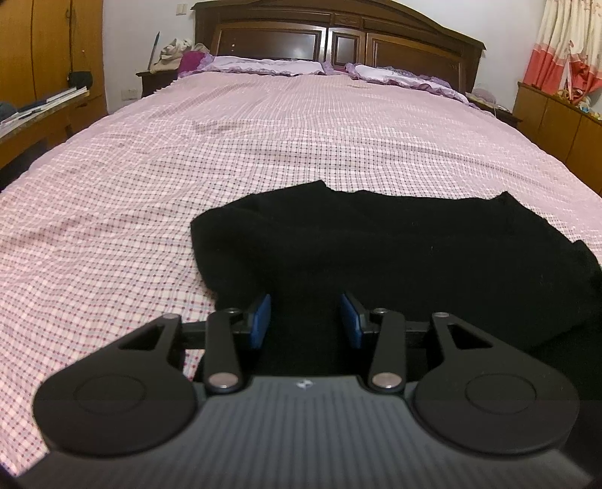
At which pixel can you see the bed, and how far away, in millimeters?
[301, 124], 478 millimeters

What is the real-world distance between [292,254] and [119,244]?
152 mm

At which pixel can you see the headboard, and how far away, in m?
(339, 41), 1.576 m

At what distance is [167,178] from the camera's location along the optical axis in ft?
0.934

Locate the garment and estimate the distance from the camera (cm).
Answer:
(376, 245), 19.7 cm

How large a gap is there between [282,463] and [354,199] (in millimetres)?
236

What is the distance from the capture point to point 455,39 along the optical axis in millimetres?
1513

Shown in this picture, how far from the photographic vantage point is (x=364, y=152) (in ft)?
1.149

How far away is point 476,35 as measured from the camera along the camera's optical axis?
58.72 inches

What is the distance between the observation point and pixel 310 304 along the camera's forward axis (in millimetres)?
152

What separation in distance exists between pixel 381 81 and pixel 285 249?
1.369 m

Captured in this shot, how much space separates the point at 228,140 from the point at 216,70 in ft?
3.764

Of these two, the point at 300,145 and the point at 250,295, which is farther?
the point at 300,145

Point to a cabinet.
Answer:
[557,120]

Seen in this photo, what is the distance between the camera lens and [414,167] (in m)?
0.350

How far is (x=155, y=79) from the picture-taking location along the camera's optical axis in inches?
56.80

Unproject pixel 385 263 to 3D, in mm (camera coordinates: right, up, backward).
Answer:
(55, -21, -187)

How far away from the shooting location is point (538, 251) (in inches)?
8.29

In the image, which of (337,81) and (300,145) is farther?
(337,81)

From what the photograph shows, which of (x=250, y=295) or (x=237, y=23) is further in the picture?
(x=237, y=23)

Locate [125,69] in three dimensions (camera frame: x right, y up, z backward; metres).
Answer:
(-1.522, 1.389, -1.712)
